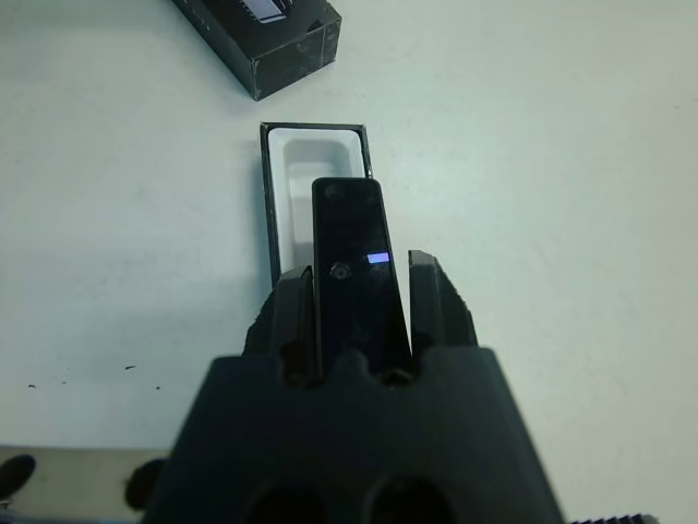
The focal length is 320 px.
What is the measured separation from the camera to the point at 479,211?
18.3 cm

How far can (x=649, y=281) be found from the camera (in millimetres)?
198

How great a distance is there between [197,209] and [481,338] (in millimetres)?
153

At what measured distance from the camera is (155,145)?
152mm

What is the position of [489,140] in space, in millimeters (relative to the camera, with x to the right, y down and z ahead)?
(77, -84, 194)

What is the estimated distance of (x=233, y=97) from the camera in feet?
0.542

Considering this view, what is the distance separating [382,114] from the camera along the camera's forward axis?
0.183 m

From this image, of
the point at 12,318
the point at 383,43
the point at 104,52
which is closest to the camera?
the point at 12,318

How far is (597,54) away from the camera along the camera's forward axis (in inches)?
9.03

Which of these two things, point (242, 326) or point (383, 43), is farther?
point (383, 43)

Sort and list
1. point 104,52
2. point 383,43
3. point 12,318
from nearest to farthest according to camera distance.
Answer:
point 12,318 → point 104,52 → point 383,43

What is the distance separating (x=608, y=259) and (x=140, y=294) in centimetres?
25.1

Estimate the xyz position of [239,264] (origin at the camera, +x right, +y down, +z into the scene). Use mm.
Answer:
(-56, -7, 150)

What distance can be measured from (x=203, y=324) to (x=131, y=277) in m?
0.037

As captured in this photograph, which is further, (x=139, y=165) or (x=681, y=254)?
(x=681, y=254)

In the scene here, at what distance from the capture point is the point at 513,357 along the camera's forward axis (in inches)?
6.68

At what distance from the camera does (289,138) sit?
0.144 meters

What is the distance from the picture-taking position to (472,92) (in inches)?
7.81

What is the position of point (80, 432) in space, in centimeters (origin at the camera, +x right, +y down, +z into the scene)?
(-11.1, 6.0, 12.5)

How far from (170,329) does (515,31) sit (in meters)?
0.277

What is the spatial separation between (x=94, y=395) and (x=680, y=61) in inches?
17.70

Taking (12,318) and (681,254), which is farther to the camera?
(681,254)

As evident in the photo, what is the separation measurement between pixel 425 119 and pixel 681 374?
0.216 m
